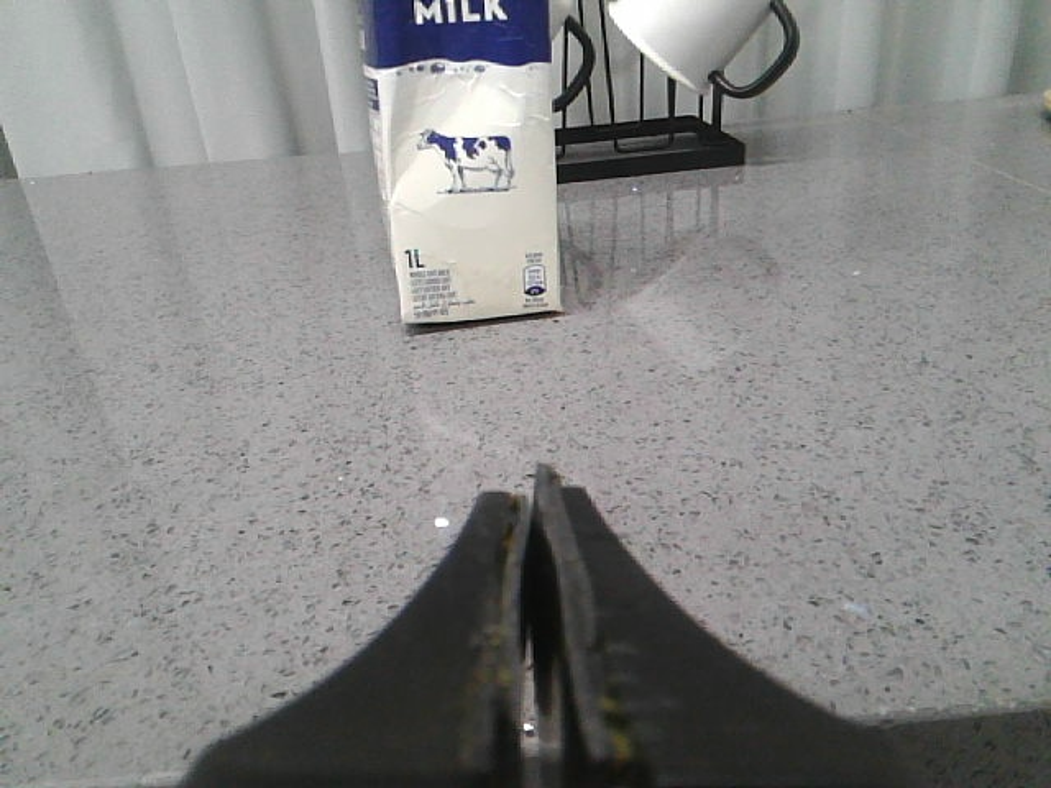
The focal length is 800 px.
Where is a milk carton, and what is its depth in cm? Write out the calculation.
Position in the image: (457, 69)
Endpoints: (376, 162), (553, 154)
Apparent span = sqrt((553 - 376)^2 + (162 - 154)^2) = 177 px
True span: about 7.3 cm
Distance = focal length * true span / apparent span = 800 * 7.3 / 177 = 33.0 cm
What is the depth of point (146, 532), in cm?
24.6
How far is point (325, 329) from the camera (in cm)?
37.7
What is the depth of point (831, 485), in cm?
24.3
